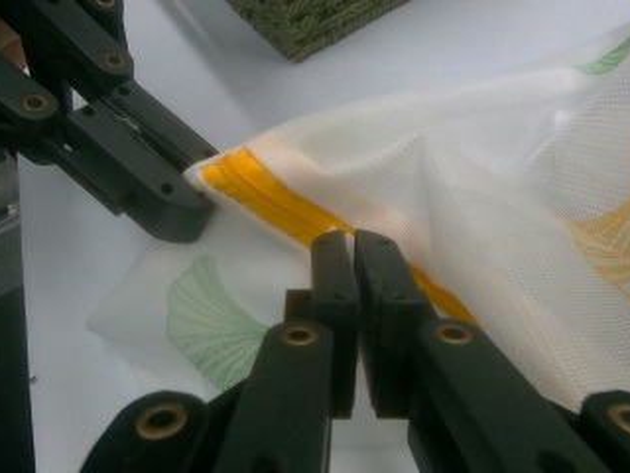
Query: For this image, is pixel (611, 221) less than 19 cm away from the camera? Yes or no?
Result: yes
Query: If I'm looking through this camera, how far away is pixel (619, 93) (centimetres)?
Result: It's about 17.1 cm away.
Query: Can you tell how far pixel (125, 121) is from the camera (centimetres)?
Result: About 13.3 cm from the camera.
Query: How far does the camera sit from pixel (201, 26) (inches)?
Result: It's about 11.2 in away.
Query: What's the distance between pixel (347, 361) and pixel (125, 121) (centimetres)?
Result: It comes to 10.5 cm.
